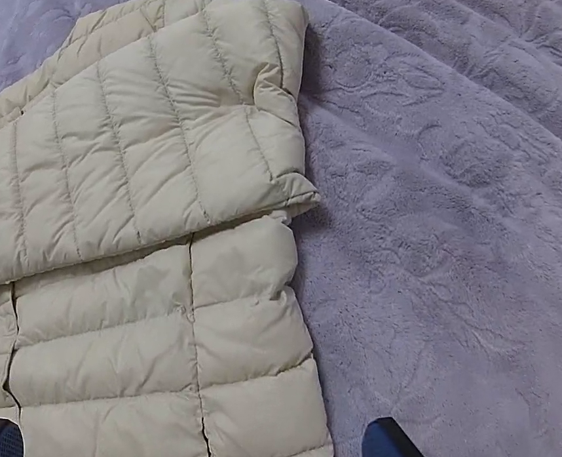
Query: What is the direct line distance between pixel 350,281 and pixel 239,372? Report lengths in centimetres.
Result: 6.8
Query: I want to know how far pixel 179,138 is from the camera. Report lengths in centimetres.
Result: 22.5
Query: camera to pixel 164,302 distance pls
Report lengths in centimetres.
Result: 19.0
